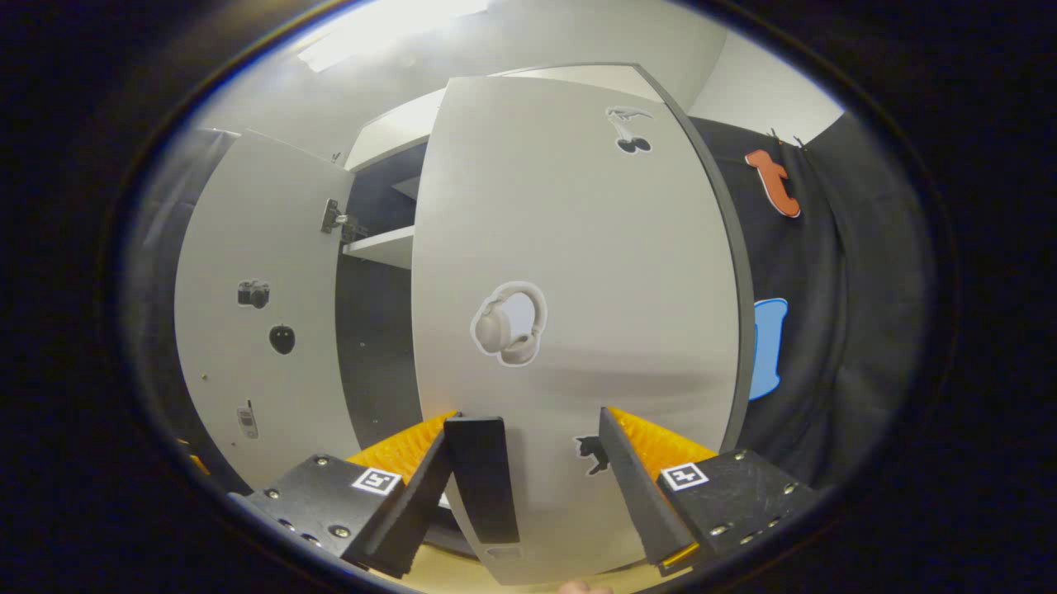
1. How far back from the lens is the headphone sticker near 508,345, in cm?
~16.8 centimeters
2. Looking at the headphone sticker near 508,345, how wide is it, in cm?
~4.7 centimeters
